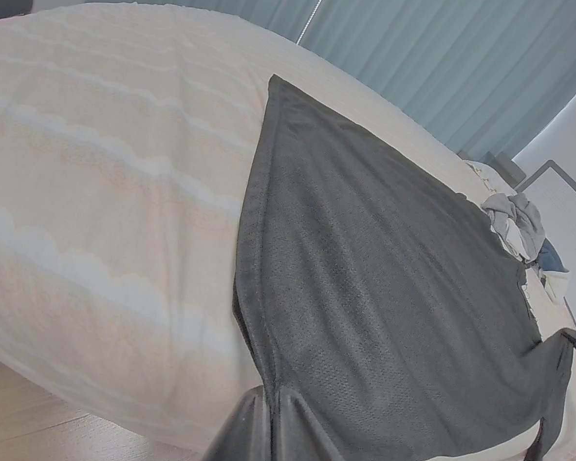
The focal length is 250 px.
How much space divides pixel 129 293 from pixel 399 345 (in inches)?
6.21

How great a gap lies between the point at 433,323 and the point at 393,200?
140mm

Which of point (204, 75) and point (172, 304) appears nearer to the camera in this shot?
point (172, 304)

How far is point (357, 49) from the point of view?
4.471 ft

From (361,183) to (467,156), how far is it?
1864 millimetres

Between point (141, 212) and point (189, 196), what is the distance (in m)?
0.031

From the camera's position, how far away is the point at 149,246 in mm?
112

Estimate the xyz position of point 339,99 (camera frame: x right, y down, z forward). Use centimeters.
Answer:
(10.9, -27.6, 50.6)

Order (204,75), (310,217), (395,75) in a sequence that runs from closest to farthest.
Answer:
(310,217)
(204,75)
(395,75)

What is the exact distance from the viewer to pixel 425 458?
10.4cm

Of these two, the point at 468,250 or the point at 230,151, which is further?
the point at 468,250

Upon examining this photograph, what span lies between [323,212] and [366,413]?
13.3 centimetres

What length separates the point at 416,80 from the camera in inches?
55.36

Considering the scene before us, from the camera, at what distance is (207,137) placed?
19.0 centimetres

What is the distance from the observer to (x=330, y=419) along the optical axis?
9.9 cm

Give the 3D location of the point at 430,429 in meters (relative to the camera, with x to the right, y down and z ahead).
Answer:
(0.092, 0.120, 0.117)

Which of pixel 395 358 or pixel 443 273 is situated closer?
pixel 395 358

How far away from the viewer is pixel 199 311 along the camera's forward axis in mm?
107

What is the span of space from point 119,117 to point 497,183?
1.689m

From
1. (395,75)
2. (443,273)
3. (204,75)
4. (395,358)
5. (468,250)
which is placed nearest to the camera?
(395,358)

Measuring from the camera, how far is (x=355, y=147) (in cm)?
31.1

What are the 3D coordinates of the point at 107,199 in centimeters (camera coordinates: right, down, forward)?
(-9.4, -1.9, 11.4)

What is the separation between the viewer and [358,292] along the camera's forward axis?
0.153m
